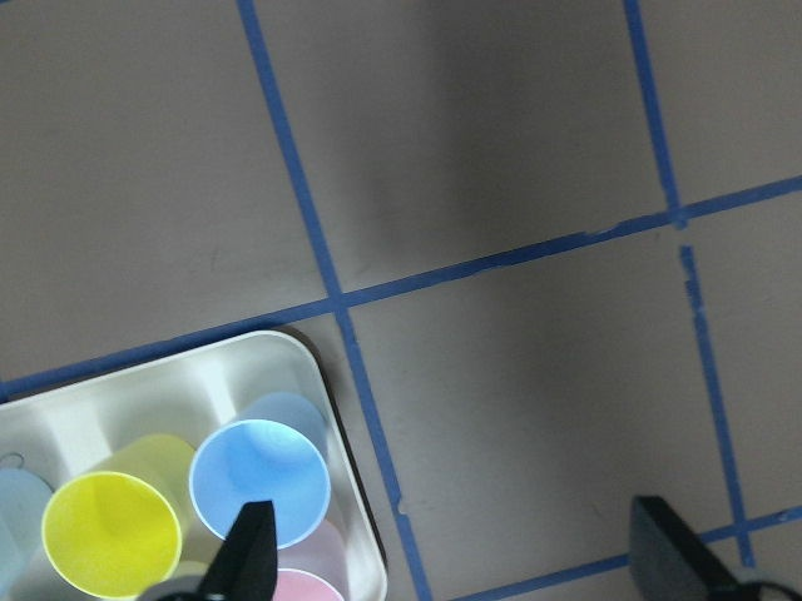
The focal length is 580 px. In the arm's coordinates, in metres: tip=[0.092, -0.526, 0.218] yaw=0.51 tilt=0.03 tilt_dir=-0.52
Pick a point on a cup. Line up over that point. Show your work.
Cup: at (115, 522)
Spot straight below the gripper: (417, 345)
Error right in the image ≈ -0.186 m
Error up in the image ≈ -0.101 m
Image right, in the arm's axes = (cos(yaw), sin(yaw)) = (cos(0.51), sin(0.51)) = (0.873, 0.488)
Image up, in the arm's axes = (-sin(yaw), cos(yaw)) = (-0.488, 0.873)
Move = error right × image right + error up × image up = -0.186 × (0.873, 0.488) + (-0.101) × (-0.488, 0.873) = (-0.113, -0.179) m
Goal = tip + move = (0.092, -0.526) + (-0.113, -0.179) = (-0.021, -0.705) m
Length of the move = √((-0.113)² + (-0.179)²) = 0.212 m
Lined up already (within 0.02 m)? 0.212 ≥ 0.02, so no
